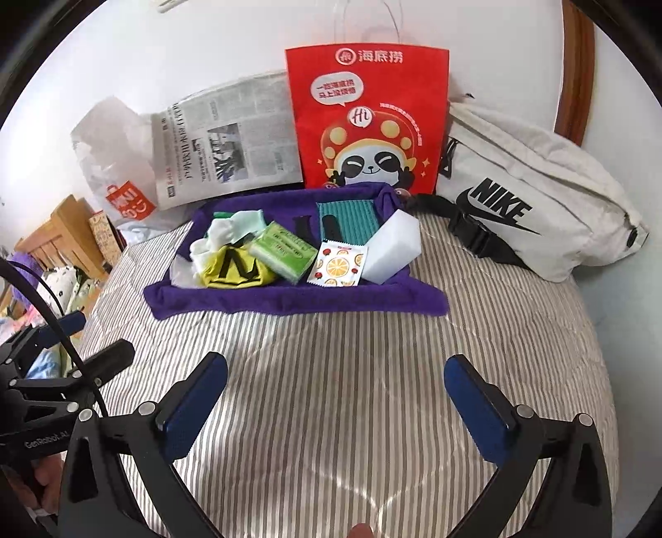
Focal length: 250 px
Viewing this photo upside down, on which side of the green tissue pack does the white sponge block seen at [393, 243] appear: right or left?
left
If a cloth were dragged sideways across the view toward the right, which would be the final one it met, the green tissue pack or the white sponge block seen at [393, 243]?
the white sponge block
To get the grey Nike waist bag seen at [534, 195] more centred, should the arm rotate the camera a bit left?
no
